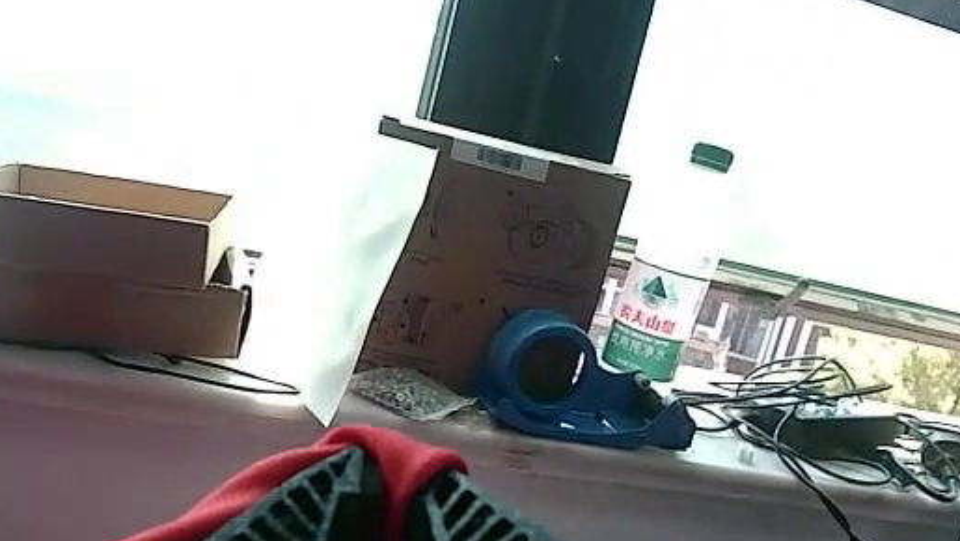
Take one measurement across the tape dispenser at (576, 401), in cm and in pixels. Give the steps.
Actual span ≈ 12.8 cm
Endpoints: (493, 339), (636, 446)
Span in the image = √((636 - 493)² + (446 - 339)²) = 179 px
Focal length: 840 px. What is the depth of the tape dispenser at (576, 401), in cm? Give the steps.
Depth = focal length · actual span / span in the image = 840 · 12.8 / 179 = 60.1 cm
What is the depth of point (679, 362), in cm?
69.5
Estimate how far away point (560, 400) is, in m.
0.615
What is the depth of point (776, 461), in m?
0.649
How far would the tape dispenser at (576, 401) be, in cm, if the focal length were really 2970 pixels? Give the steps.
Depth = focal length · actual span / span in the image = 2970 · 12.8 / 179 = 212.4 cm
